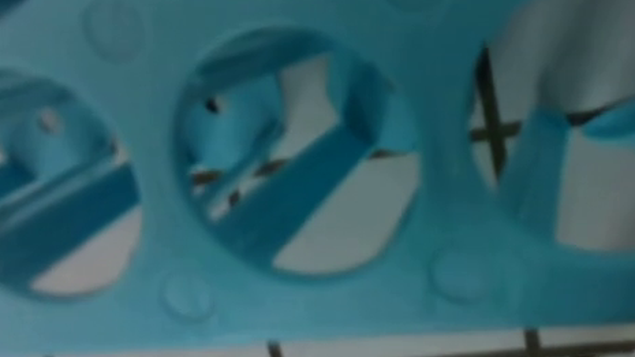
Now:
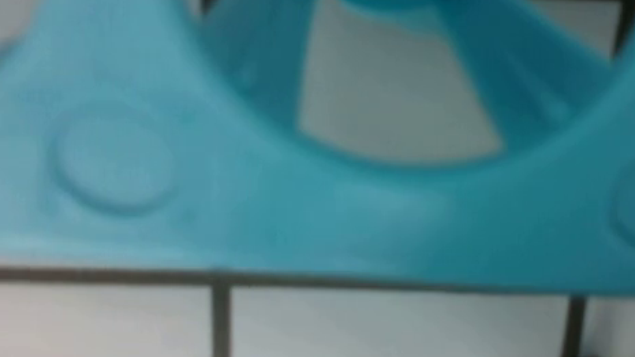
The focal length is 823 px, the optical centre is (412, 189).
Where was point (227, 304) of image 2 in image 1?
out of view
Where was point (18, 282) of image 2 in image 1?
out of view
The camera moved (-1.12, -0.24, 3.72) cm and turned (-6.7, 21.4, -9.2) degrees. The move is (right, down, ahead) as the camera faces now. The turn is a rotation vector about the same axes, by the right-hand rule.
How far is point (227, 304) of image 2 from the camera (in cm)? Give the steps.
Same point in image 1: out of view, so can't triangulate
Estimated depth ≈ 12.6 cm
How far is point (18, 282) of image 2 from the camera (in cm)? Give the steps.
Same point in image 1: out of view, so can't triangulate
Estimated depth ≈ 12.2 cm
